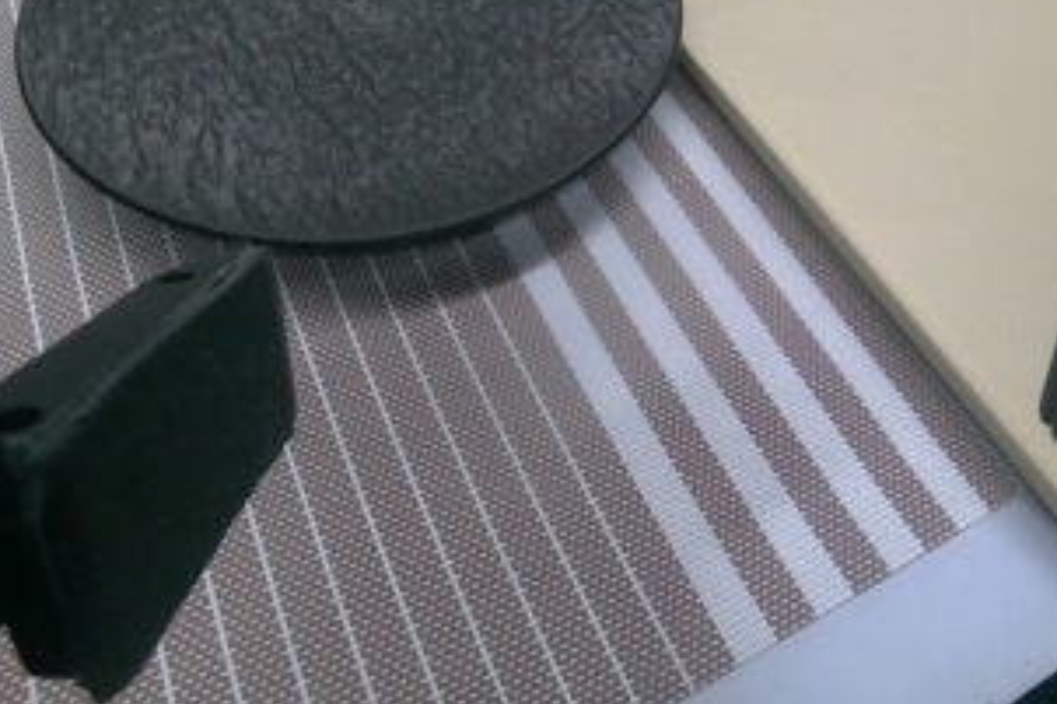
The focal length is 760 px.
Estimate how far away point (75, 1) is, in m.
0.246
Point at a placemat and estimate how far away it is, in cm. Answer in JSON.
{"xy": [638, 446], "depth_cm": 20.0}
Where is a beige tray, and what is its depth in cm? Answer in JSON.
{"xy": [1020, 89], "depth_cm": 27.8}
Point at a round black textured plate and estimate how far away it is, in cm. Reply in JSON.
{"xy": [306, 82], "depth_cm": 24.7}
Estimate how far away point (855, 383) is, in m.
0.215
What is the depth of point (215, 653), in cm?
16.8
